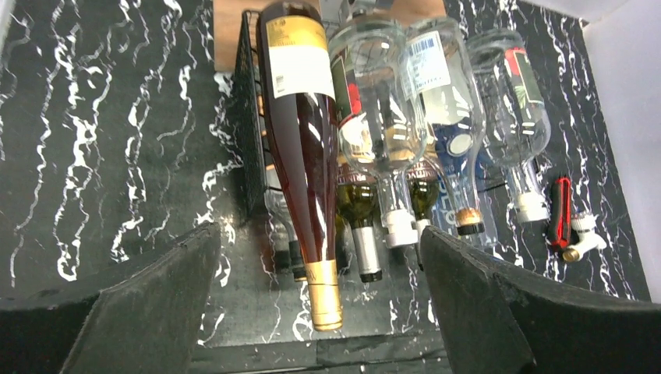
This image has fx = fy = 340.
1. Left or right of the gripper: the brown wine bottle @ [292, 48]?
left
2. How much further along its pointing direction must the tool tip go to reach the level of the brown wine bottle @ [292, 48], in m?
0.233 metres
